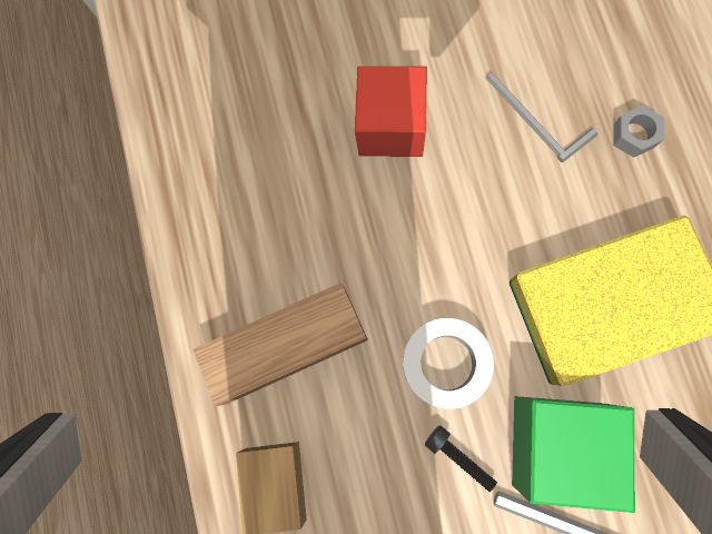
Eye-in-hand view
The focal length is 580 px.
How much distance separates the camera from the cube seen at (x=391, y=110)? -> About 34.6 centimetres.
How much distance separates the camera from the block seen at (x=279, y=345)? -> About 34.3 centimetres.
How much distance separates the camera from the sponge seen at (x=617, y=302)? -> About 33.1 centimetres.
How much distance separates the camera from the bolt seen at (x=458, y=457)? -> About 33.8 centimetres.
